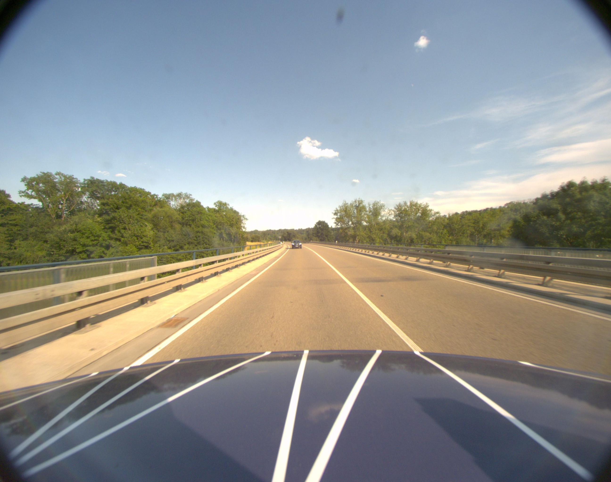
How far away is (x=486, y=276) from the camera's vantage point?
328 inches

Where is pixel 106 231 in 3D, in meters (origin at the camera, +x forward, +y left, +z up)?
(47.50, 44.27, 2.59)

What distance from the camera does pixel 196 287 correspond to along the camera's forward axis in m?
7.28

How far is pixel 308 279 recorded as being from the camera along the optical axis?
9.01m

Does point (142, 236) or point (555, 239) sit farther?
point (142, 236)

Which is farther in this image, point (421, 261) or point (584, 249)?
point (584, 249)

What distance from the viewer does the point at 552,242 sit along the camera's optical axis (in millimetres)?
24025

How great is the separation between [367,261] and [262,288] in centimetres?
954

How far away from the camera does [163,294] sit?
16.4 feet

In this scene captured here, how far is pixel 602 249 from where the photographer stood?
18389mm

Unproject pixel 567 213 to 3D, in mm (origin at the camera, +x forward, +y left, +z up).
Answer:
(21008, -25530, 2926)

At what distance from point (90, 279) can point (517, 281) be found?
1195 cm

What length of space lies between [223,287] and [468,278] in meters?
8.97

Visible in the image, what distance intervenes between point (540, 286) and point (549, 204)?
2376 centimetres

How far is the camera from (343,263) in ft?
48.0

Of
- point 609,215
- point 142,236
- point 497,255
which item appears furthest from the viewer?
point 142,236

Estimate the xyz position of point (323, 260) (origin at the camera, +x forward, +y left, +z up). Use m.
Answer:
(17.12, -1.34, -1.36)

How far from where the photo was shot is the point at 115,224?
1816 inches

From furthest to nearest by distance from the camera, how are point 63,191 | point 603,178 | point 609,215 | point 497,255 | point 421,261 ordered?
point 63,191, point 603,178, point 609,215, point 421,261, point 497,255

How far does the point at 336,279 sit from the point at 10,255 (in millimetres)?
63115

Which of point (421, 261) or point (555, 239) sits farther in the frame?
point (555, 239)

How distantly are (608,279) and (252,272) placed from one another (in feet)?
39.4

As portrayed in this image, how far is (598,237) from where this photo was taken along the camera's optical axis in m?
19.9
